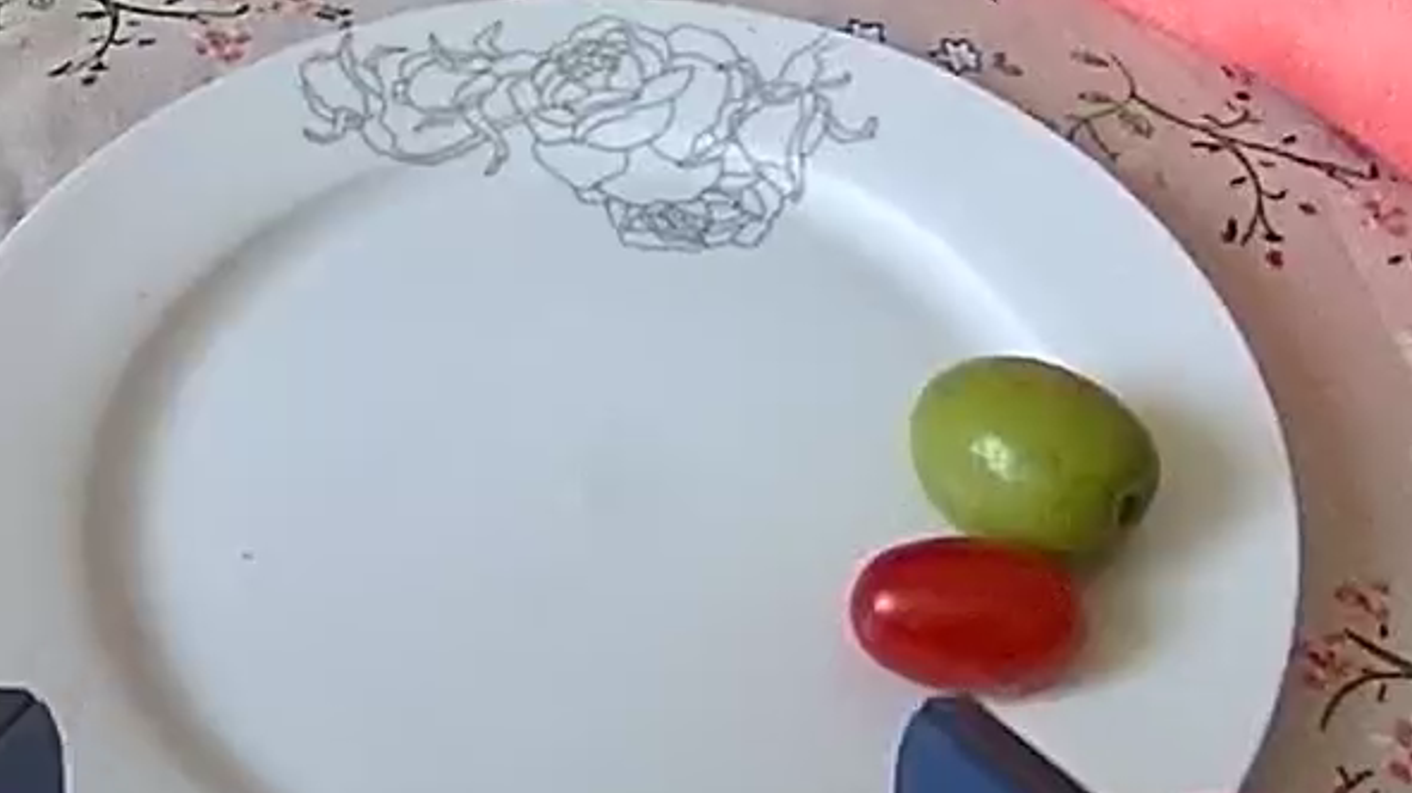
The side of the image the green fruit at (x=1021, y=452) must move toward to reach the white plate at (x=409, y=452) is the left.
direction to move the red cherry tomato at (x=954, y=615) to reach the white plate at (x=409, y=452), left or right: left
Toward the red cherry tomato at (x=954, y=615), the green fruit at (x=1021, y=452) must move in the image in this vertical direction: down.
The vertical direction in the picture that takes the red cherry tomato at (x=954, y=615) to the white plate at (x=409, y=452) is up.
